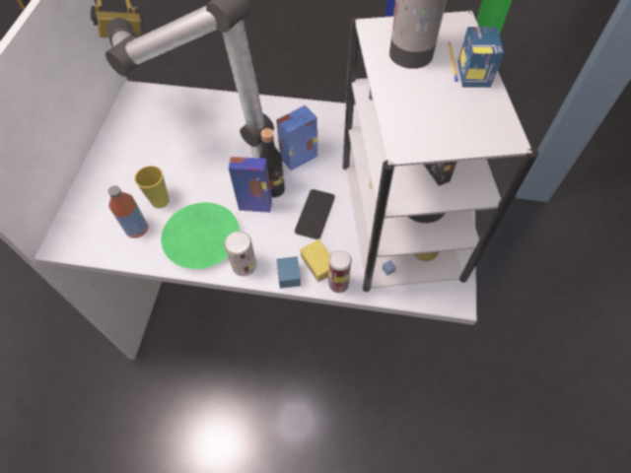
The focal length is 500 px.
The point at (214, 354) and the can @ (339, 271) sit about 4 feet from each other.
The segment joining the point at (304, 431) and the point at (239, 256) has a length of 3 feet.
Seen from the camera, the cup @ (155, 192) lies at a depth of 4 feet.
Measured from the camera, the box @ (298, 137) is 4 feet away.
The z-distance from the camera to the can @ (339, 271) is 4 feet.
Of the point at (378, 106) and the point at (304, 431), the camera is farther from the point at (304, 431).
